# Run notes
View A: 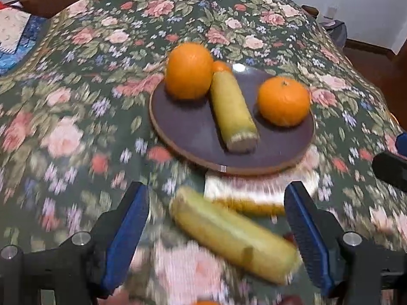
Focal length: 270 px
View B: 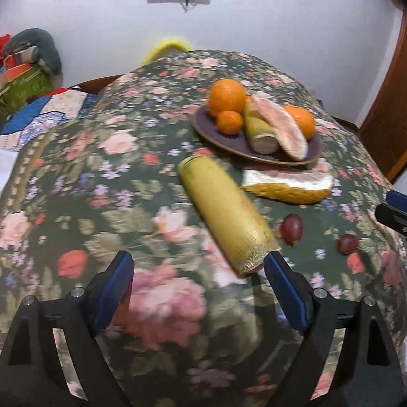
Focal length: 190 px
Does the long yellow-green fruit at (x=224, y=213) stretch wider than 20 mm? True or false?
True.

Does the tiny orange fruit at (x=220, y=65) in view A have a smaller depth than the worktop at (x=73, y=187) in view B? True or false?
False.

